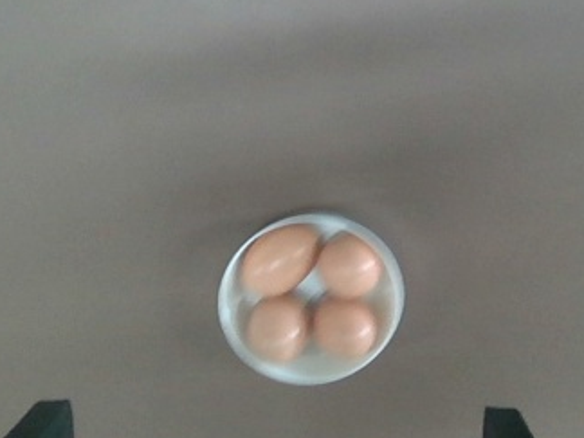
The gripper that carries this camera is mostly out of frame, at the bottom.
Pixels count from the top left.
> does the topmost egg at <280, 256> fall within 64 centimetres of gripper tips
A: Yes B: No
A
